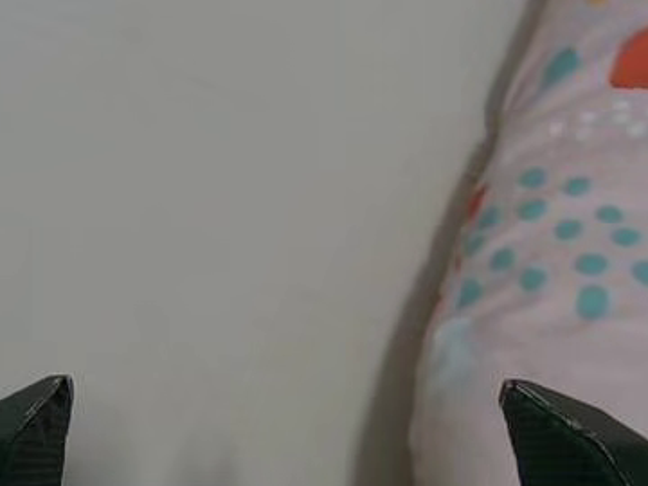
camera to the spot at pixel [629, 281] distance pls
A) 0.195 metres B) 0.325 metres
B
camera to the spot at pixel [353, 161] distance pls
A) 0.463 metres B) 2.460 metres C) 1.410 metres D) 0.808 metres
A
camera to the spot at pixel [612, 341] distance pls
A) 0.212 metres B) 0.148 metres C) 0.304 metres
C
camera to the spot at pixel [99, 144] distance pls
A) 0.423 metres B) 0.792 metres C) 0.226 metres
A
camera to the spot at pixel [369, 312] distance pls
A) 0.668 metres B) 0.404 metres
B
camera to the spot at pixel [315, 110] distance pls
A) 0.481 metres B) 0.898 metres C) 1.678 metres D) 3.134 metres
A
